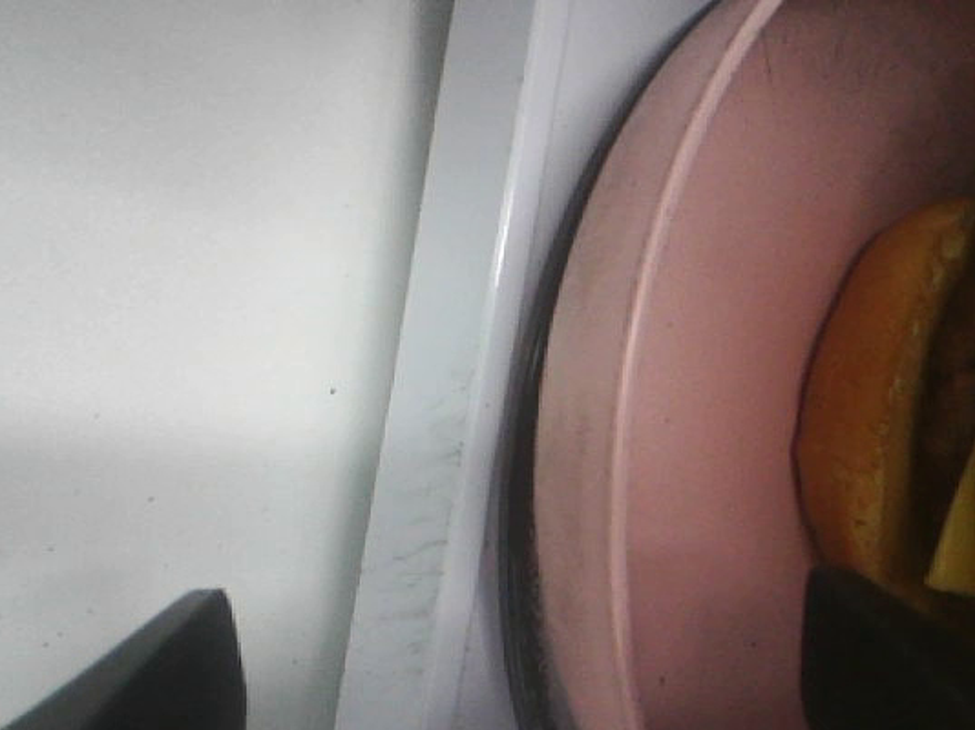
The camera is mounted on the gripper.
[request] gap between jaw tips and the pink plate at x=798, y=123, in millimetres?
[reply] Approx. 126 millimetres.
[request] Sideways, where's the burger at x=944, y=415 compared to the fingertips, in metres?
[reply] Right 0.087 metres.
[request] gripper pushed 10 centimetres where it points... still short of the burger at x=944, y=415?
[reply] No.
